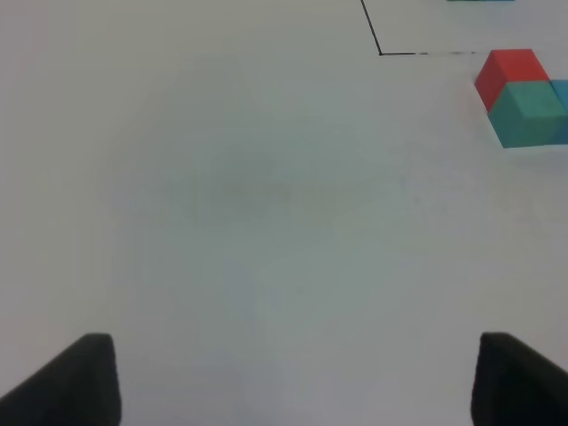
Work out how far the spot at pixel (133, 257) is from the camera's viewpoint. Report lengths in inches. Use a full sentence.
The depth at the spot at pixel (133, 257) is 15.2 inches.

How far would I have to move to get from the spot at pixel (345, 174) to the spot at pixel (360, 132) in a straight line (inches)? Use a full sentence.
The distance of the spot at pixel (345, 174) from the spot at pixel (360, 132) is about 2.0 inches.

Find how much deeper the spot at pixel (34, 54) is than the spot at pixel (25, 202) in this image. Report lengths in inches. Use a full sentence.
Measured from the camera, the spot at pixel (34, 54) sits behind the spot at pixel (25, 202) by 3.4 inches.

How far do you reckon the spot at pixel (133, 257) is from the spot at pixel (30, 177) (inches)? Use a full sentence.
The 3D distance between the spot at pixel (133, 257) and the spot at pixel (30, 177) comes to 4.2 inches.

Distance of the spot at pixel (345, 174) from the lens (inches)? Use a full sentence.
The spot at pixel (345, 174) appears at a camera distance of 17.6 inches.

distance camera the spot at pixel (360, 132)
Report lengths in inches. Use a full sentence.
From where the picture was taken, the spot at pixel (360, 132) is about 18.8 inches away.

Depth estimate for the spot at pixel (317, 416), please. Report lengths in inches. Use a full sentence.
Seen from the camera, the spot at pixel (317, 416) lies at a depth of 13.1 inches.

